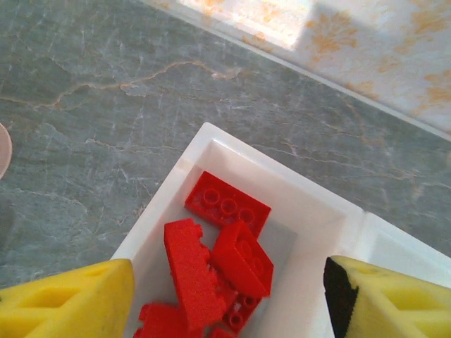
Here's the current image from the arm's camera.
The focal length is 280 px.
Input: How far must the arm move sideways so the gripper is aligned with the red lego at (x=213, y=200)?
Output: 10 millimeters left or so.
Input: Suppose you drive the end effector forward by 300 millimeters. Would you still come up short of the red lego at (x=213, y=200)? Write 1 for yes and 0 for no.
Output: 0
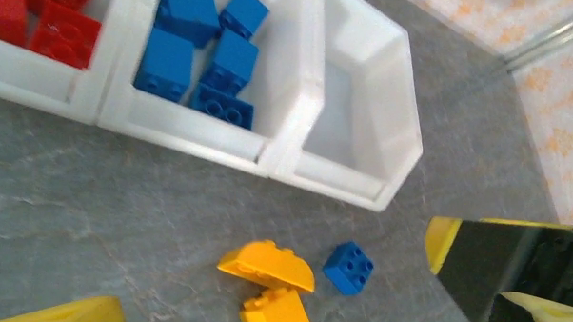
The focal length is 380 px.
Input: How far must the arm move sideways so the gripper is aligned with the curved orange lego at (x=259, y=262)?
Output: 30 millimeters left or so.
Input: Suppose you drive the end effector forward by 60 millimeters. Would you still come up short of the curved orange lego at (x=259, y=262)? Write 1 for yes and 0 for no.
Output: 1
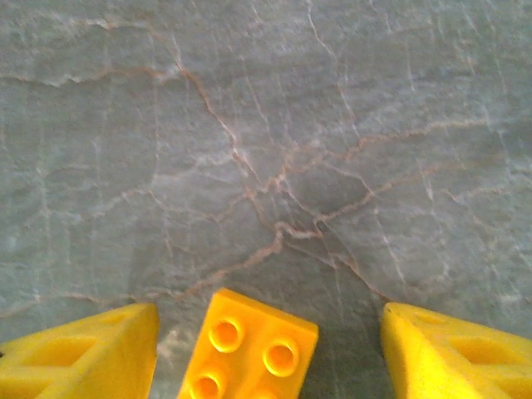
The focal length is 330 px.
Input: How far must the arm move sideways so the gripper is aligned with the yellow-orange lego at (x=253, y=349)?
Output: 5 millimeters left or so.
